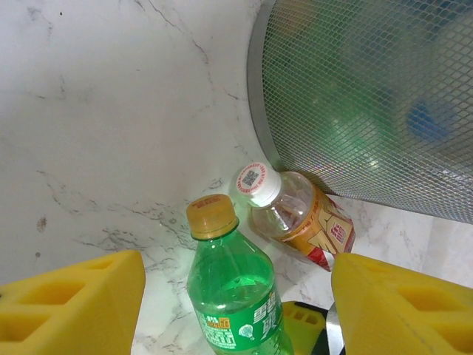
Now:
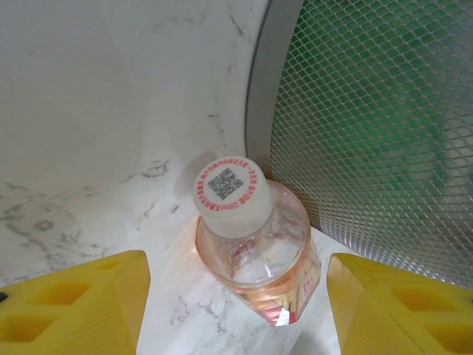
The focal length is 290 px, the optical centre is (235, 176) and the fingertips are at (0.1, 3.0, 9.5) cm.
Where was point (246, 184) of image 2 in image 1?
[260, 174]
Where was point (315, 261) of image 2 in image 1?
[335, 214]
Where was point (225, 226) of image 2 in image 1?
[256, 200]
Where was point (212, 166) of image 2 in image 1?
[242, 172]
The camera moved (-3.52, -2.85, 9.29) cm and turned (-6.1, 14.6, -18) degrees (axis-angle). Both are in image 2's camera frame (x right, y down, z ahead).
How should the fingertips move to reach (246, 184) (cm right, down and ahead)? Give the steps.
Match in image 1: (260, 174)
Lens distortion: small
With the camera's turn undone = (260, 174) rotated by (6.1, -14.6, 18) degrees = (191, 139)
Shift in x = 191 - 246 = -55 px
Pixels from centre = 191 - 235 = -44 px
Depth = (focal length · move right - pixels from centre · move ahead) / shift = (290 · (-3.52) - (-44) · 9.29) / (-55) = (-1020.8 - (-408.76)) / (-55) = -612.04 / (-55) = 11.1 cm
Right of the camera = (x - centre x) · depth / focal length = (246 - 235) · 11.1 / 290 = 0.4 cm
Down from the camera = (y - centre y) · depth / focal length = (184 - 176) · 11.1 / 290 = 0.3 cm
From the fingertips = (right, down, depth) - fingertips = (0.4, 0.3, 11.1) - (0.1, 3.0, 9.5) = (0.3, -2.7, 1.6) cm
If I closed now, would that point be between the fingertips? no
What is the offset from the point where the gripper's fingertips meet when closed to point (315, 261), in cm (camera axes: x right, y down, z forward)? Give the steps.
Match in image 1: (335, 214)
Lens distortion: small
With the camera's turn undone = (335, 214) rotated by (6.1, -14.6, 18) degrees = (247, 198)
Shift in x = 247 - 315 = -68 px
Pixels from centre = 247 - 235 = 12 px
Depth = (focal length · move right - pixels from centre · move ahead) / shift = (290 · (-3.52) - 12 · 9.29) / (-68) = (-1020.8 - 111.48) / (-68) = -1132.28 / (-68) = 16.7 cm
Right of the camera = (x - centre x) · depth / focal length = (315 - 235) · 16.7 / 290 = 4.6 cm
Down from the camera = (y - centre y) · depth / focal length = (261 - 176) · 16.7 / 290 = 4.9 cm
From the fingertips = (right, down, depth) - fingertips = (4.6, 4.9, 16.7) - (0.1, 3.0, 9.5) = (4.5, 1.9, 7.2) cm
If I closed now, would that point be between the fingertips? no
